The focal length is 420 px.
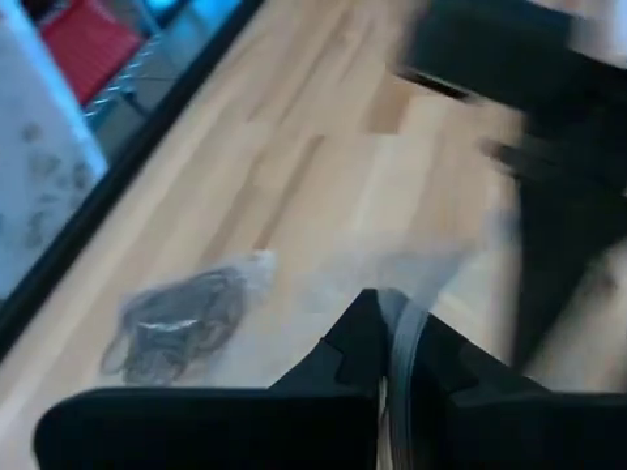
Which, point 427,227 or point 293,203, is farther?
point 293,203

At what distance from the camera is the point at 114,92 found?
1.506 m

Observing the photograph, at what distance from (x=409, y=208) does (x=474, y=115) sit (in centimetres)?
11.3

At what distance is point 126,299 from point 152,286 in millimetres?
25

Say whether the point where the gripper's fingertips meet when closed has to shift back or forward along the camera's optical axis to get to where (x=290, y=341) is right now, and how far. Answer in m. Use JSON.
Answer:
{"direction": "forward", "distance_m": 0.190}

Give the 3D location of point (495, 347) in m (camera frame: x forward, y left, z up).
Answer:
(0.250, -0.111, -0.069)

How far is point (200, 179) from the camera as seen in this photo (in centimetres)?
43.9

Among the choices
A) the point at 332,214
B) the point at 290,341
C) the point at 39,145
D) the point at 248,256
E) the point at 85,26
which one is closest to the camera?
the point at 290,341

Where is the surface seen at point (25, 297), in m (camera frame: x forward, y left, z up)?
(0.399, 0.263, -0.057)

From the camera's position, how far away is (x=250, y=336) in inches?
12.12

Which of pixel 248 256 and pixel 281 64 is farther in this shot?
pixel 281 64

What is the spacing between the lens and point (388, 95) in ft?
1.375

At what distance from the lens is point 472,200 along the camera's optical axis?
1.038ft

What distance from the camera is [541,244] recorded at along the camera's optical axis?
0.122 meters

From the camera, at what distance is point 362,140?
393mm

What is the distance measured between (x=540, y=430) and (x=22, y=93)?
4.716 ft

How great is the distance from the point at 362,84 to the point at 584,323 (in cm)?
31.2

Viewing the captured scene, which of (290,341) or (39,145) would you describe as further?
(39,145)

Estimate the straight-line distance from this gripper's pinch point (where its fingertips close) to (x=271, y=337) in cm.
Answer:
21.0

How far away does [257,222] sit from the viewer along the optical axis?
37.6 centimetres

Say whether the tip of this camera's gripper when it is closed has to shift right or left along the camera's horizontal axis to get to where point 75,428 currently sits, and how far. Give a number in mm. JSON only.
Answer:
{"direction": "left", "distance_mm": 36}

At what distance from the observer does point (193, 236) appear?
1.288 feet

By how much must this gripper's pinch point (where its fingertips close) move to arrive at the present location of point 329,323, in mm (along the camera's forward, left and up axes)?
(188, 5, -42)

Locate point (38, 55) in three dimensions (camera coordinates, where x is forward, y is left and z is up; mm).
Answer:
(1109, 698, 457)

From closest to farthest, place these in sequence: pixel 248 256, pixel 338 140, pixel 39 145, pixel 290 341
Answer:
pixel 290 341
pixel 248 256
pixel 338 140
pixel 39 145

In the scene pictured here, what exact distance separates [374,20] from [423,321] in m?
0.509

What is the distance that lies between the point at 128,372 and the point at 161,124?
0.303 m
